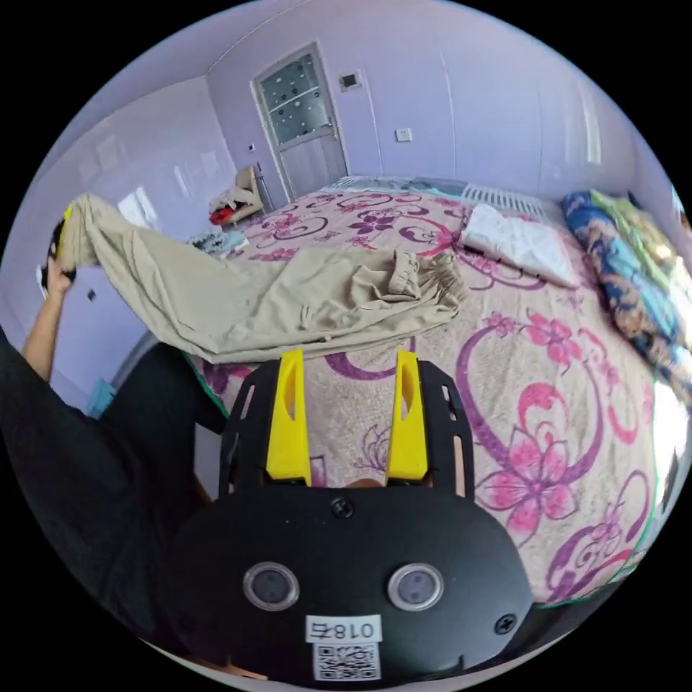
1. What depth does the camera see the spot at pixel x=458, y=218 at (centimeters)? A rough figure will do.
46 cm
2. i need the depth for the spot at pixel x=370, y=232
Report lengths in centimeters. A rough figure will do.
47 cm
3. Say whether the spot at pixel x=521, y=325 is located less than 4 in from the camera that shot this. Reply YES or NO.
NO
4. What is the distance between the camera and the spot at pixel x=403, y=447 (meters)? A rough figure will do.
0.07 m
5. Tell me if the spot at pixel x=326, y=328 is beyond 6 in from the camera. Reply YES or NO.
YES
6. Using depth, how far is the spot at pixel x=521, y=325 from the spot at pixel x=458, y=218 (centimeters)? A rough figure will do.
43 cm
